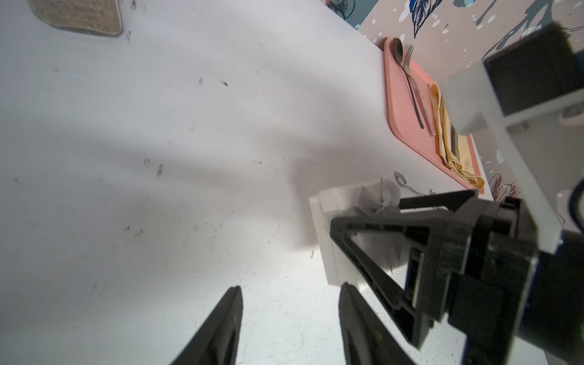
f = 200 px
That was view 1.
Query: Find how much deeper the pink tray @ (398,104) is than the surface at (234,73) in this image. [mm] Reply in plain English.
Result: Relative to the camera, the pink tray @ (398,104) is deeper than the surface at (234,73) by 196mm.
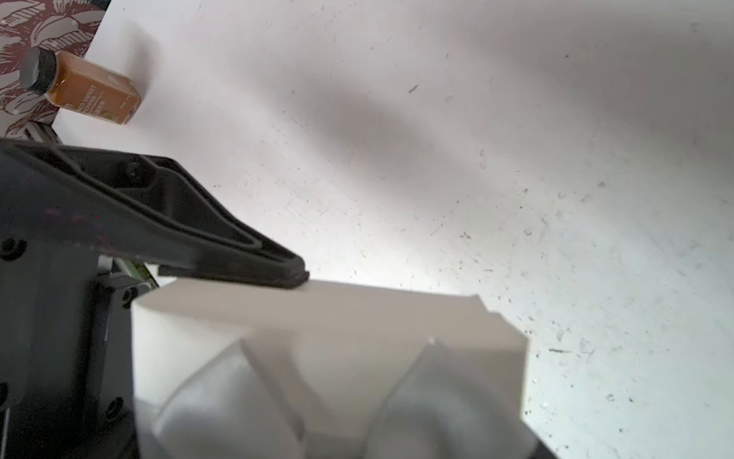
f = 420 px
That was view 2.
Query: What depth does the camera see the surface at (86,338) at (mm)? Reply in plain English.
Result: The camera is separated from the surface at (86,338) by 143mm.
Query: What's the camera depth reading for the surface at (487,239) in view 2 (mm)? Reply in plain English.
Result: Measured from the camera, the surface at (487,239) in view 2 is 294mm away.
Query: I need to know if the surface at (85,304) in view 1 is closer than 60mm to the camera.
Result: No.
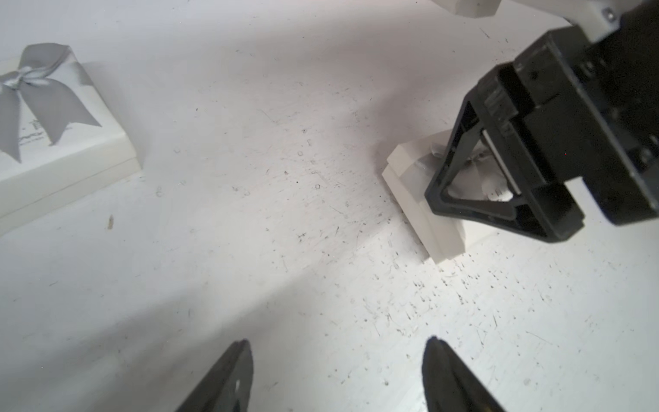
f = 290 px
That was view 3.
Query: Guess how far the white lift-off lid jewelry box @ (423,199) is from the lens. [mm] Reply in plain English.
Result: The distance from the camera to the white lift-off lid jewelry box @ (423,199) comes out to 189mm.
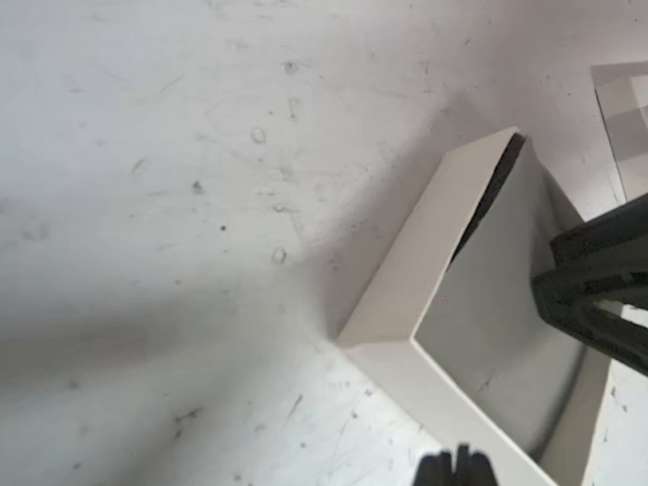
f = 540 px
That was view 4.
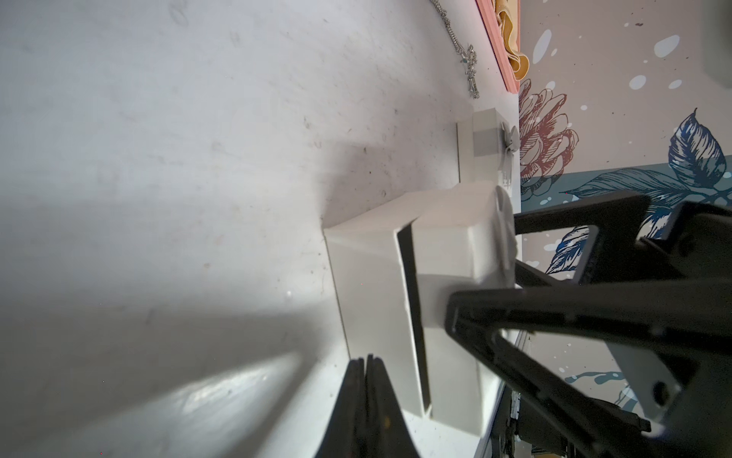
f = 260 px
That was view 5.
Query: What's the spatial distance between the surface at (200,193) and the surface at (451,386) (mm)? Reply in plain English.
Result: Measured in 3D, the distance from the surface at (200,193) to the surface at (451,386) is 103mm.
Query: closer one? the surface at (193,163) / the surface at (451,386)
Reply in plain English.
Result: Weighing the surface at (193,163) against the surface at (451,386) for camera distance, the nearer is the surface at (193,163).
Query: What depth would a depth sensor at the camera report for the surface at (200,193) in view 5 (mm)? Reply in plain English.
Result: The surface at (200,193) in view 5 has a depth from the camera of 68mm.
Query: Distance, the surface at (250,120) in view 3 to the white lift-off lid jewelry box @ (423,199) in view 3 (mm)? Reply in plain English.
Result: From the surface at (250,120) in view 3 to the white lift-off lid jewelry box @ (423,199) in view 3 it is 139mm.
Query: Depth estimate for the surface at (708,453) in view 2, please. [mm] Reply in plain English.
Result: The surface at (708,453) in view 2 lies at roughly 246mm from the camera.
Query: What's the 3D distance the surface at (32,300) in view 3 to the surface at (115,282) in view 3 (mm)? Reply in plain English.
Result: The actual distance between the surface at (32,300) in view 3 and the surface at (115,282) in view 3 is close to 34mm.
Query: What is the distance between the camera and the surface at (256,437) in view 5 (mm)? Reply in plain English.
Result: The surface at (256,437) in view 5 sits 82mm from the camera.
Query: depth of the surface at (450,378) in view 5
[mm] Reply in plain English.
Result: Along the camera's viewing axis, the surface at (450,378) in view 5 is 95mm out.
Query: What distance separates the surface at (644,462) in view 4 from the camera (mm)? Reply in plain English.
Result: The depth of the surface at (644,462) in view 4 is 212mm.
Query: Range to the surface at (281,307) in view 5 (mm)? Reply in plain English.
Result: The range from the camera to the surface at (281,307) in view 5 is 89mm.
